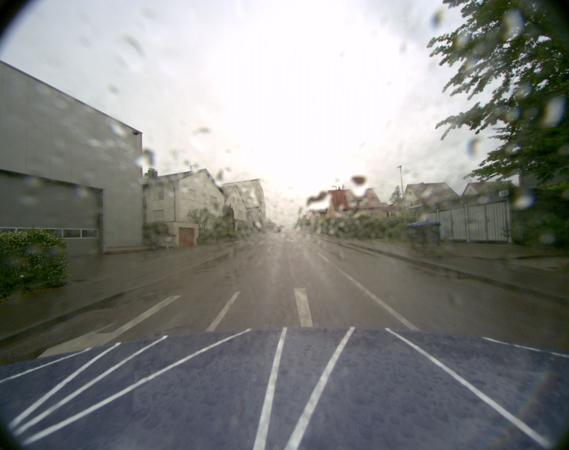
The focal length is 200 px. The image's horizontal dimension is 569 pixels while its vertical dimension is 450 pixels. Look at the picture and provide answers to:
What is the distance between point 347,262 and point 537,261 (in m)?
5.97

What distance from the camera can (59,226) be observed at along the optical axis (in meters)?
13.1

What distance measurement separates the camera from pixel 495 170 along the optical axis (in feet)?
22.3

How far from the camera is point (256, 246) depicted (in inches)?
711

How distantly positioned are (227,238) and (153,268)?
14.9m

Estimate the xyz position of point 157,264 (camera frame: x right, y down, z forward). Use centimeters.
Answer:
(-622, 182, 970)

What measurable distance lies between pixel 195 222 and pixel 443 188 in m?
53.2

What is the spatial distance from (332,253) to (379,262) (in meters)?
3.08

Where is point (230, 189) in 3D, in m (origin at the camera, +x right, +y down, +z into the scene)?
(-12.91, -8.92, 46.92)

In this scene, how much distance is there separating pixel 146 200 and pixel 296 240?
2019 centimetres

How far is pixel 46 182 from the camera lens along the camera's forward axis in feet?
41.5

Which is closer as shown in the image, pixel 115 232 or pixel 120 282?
pixel 120 282

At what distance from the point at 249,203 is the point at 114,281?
178ft

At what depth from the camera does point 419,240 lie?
9.95 meters

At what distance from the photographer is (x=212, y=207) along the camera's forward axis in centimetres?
3135

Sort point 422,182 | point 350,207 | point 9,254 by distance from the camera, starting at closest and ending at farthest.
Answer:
point 9,254, point 350,207, point 422,182

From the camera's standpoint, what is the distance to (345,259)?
9.50 m

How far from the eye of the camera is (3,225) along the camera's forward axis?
10938 millimetres

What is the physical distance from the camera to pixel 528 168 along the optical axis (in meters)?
6.59

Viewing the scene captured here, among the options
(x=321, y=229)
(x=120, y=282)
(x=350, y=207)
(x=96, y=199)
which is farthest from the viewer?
(x=350, y=207)

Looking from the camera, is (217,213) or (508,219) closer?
(508,219)

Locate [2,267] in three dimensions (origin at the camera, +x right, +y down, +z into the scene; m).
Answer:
(-6.69, 0.96, 4.72)

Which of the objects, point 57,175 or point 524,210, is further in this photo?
point 57,175
